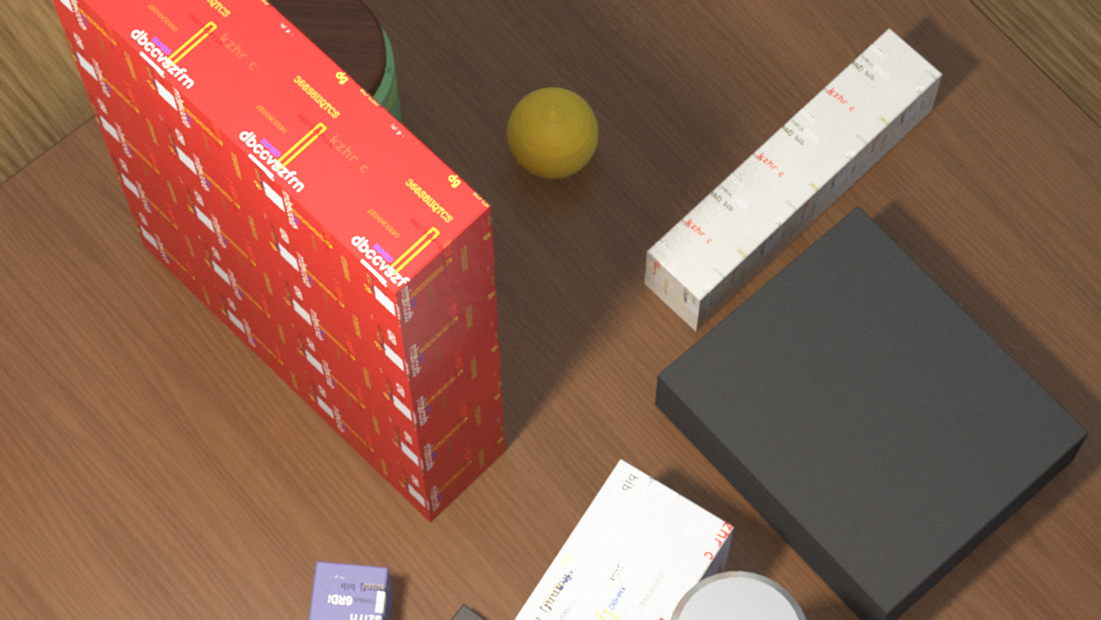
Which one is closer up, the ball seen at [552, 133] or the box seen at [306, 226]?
box
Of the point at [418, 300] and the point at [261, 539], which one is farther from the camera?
point at [261, 539]
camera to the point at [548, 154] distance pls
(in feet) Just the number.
4.7
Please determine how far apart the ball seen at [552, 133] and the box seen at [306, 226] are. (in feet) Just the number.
1.0
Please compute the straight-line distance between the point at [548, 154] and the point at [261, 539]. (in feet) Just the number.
0.8
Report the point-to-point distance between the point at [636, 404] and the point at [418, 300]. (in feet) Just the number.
1.0
